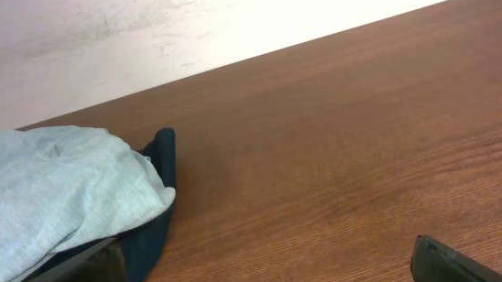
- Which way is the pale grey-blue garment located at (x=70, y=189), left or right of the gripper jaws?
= left
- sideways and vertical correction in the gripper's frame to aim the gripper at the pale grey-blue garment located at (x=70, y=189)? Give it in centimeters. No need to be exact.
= 16 to the left / 6 down
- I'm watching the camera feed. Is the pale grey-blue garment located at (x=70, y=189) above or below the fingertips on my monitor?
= above
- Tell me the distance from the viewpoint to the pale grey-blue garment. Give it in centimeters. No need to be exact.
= 24
